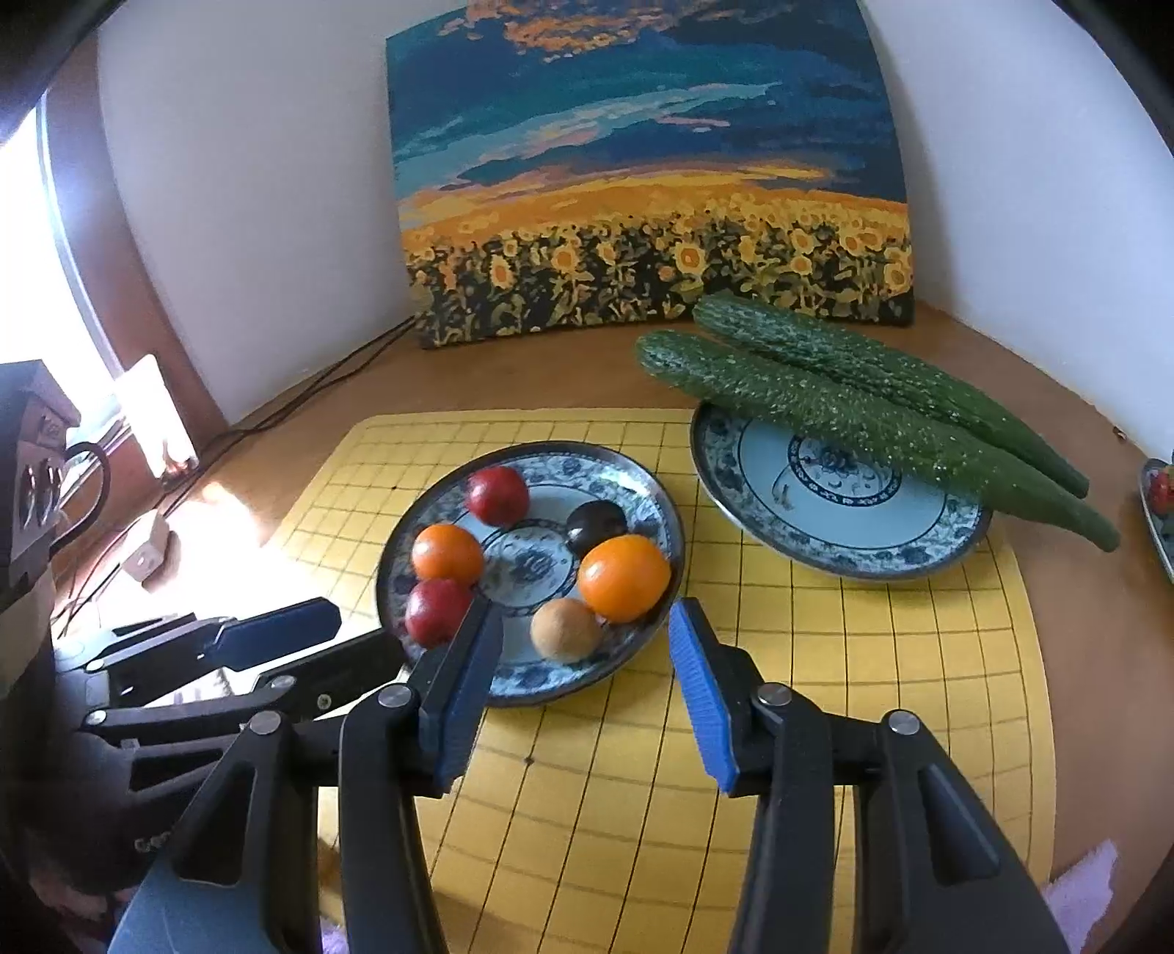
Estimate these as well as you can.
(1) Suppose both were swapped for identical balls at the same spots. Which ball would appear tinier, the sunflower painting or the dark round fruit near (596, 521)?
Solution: the sunflower painting
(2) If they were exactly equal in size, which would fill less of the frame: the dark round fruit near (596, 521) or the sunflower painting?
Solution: the sunflower painting
